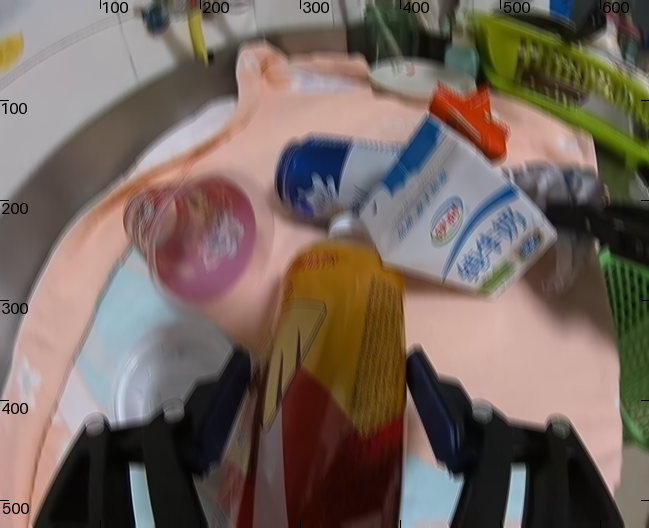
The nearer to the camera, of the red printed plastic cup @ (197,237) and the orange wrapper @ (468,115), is the orange wrapper.
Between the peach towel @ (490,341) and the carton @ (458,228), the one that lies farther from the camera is the peach towel.
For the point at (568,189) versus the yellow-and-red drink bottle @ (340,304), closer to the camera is the yellow-and-red drink bottle @ (340,304).
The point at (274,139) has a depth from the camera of 0.33 meters.
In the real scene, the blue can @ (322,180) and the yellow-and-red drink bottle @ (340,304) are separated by 0.10 meters, point to point.
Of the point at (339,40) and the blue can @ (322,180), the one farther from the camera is the point at (339,40).
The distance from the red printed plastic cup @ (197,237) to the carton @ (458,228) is 0.20 meters.
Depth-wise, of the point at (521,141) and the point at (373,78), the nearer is the point at (521,141).
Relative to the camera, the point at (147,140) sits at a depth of 0.29 meters.
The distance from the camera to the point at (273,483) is 0.07 meters.
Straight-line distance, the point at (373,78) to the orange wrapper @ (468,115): 0.32 meters.
